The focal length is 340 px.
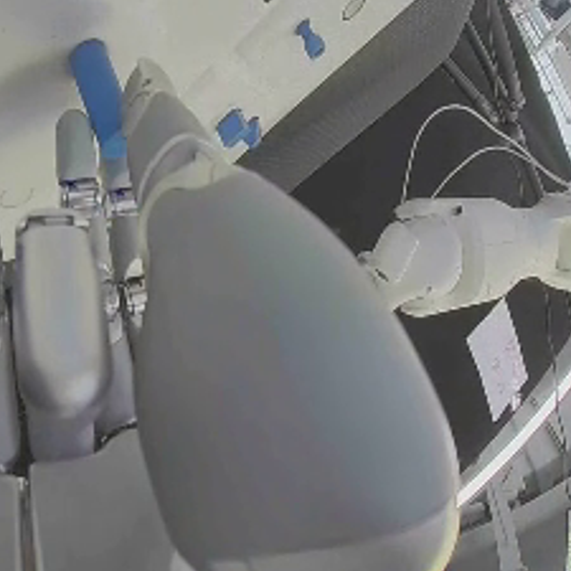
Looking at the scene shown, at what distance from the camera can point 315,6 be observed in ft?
0.640

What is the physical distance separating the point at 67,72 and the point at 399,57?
0.436 meters

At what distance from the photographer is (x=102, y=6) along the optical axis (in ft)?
0.337

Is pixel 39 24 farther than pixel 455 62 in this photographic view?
No

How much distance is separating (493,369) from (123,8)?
1.338 m

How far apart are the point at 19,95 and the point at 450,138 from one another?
815 millimetres

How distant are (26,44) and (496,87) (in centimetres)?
88.4

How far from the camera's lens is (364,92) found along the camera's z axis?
470 mm

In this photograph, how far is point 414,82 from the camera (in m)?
0.623

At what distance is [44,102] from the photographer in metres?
0.123

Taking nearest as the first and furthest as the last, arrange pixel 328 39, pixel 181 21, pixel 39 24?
pixel 39 24 < pixel 181 21 < pixel 328 39

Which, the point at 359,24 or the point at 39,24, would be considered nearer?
the point at 39,24

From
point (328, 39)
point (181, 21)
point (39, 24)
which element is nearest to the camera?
point (39, 24)

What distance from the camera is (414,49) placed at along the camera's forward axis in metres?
0.439

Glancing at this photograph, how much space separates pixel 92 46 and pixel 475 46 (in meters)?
0.904

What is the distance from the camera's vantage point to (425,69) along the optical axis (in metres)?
0.583

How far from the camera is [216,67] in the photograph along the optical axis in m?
0.192

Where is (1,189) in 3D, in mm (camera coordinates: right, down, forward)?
(-161, -40, 147)

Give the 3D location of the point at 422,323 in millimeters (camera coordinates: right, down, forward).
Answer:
(447, 107, 1100)

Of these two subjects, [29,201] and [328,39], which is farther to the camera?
[328,39]

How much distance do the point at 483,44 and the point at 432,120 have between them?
0.710 feet

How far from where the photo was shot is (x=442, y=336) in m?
1.102

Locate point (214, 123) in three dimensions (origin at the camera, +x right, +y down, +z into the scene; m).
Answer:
(-0.053, -0.101, 0.249)
